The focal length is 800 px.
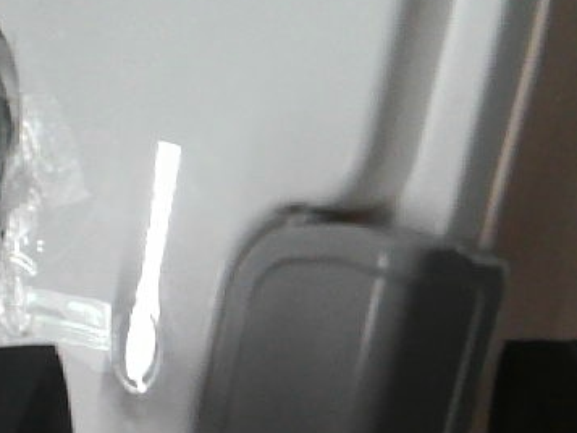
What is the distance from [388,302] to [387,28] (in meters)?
0.032

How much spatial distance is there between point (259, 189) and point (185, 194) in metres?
0.015

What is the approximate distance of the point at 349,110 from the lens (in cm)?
9.7

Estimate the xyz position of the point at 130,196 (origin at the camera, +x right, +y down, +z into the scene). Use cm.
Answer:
(-2.5, -0.3, 12.8)

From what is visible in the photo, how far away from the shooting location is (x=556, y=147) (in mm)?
116

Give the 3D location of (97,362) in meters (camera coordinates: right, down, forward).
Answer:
(-0.033, 0.025, 0.137)

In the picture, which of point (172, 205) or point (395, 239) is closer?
point (395, 239)

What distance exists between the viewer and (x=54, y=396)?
0.317 feet

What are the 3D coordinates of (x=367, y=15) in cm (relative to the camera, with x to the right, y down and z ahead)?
(0.9, -2.4, 9.5)

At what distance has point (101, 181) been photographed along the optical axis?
13.5cm

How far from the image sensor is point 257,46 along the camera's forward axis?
0.107 metres

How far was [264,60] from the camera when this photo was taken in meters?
0.106

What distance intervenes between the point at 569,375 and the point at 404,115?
36mm

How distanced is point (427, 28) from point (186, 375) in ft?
0.195

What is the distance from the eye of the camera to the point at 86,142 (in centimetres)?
13.9

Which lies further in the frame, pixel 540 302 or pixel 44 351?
pixel 540 302

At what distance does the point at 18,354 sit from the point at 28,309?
0.063 metres

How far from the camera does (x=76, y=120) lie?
0.142 m

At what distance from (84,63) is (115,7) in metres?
0.014

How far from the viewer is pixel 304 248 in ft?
0.318

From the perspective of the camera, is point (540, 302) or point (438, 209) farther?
point (540, 302)
